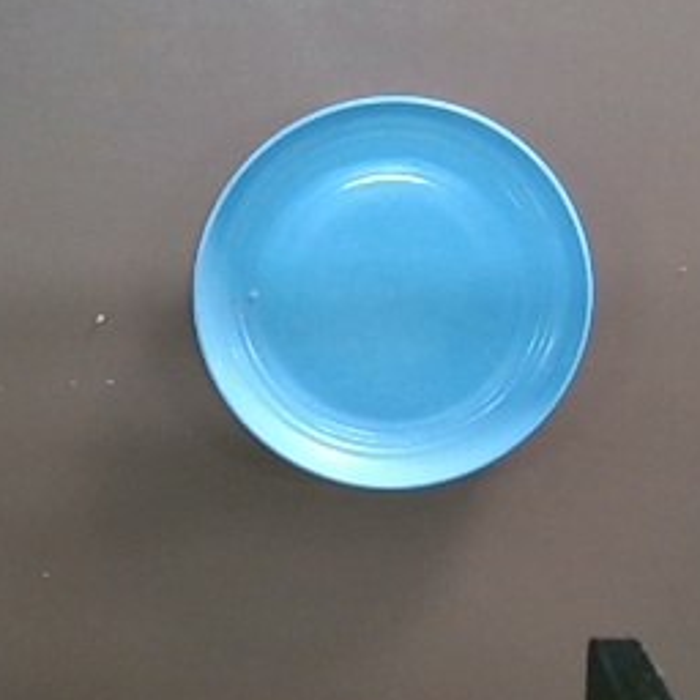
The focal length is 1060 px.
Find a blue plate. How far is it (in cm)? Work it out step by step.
Position in the image: (395, 263)
Edge pixels: (195, 293), (591, 293)
Size in the image = 591 - 195 = 396 px
Real size ≈ 19.7 cm
Depth = focal length * real size / size in the image = 1060 * 19.7 / 396 = 52.7 cm
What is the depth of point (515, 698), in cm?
58.6
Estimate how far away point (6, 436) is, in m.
0.55
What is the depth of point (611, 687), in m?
0.14
